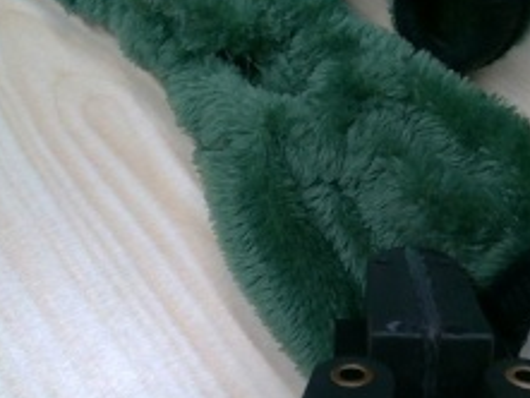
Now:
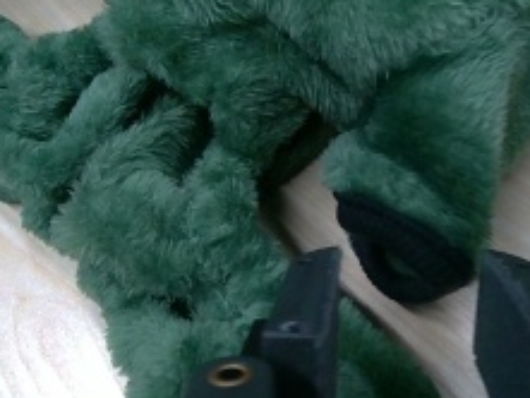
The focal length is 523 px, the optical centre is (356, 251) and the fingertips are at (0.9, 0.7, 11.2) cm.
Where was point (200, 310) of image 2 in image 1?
[265, 74]
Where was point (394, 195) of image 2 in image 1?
out of view
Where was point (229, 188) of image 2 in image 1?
out of view
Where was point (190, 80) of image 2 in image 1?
out of view
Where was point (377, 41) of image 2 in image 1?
out of view
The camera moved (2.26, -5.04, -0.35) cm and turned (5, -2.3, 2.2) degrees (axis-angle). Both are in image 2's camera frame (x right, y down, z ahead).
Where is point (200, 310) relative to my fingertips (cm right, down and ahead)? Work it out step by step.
Match in image 1: (265, 74)
Lens distortion: small
Without the rotation = (265, 74) rotated by (-5, 2.3, -2.2) degrees = (283, 128)
Disparity in y = 128 - 310 = -182 px
Pixels from centre = 128 - 251 = -123 px
Depth = (focal length * move down - pixels from centre * move ahead) / disparity = (523 * (-5.04) - (-123) * (-0.35)) / (-182) = (-2635.92 - 43.05) / (-182) = -2678.97 / (-182) = 14.7 cm
Right of the camera = (x - centre x) * depth / focal length = (200 - 356) * 14.7 / 523 = -4.4 cm
Down from the camera = (y - centre y) * depth / focal length = (310 - 251) * 14.7 / 523 = 1.7 cm
From the fingertips = (right, down, depth) - fingertips = (-4.4, 1.7, 14.7) - (0.9, 0.7, 11.2) = (-5.3, 1.0, 3.5) cm
Between the fingers? no
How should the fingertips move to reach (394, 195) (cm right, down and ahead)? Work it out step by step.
Match in image 1: out of view, so can't triangulate
Estimated depth ≈ 12.2 cm
Right of the camera = (x - centre x) * depth / focal length = (394 - 356) * 12.2 / 523 = 0.9 cm
Down from the camera = (y - centre y) * depth / focal length = (195 - 251) * 12.2 / 523 = -1.3 cm
From the fingertips = (right, down, depth) - fingertips = (0.9, -1.3, 12.2) - (0.9, 0.7, 11.2) = (0.0, -2.0, 1.0) cm
Between the fingers? no
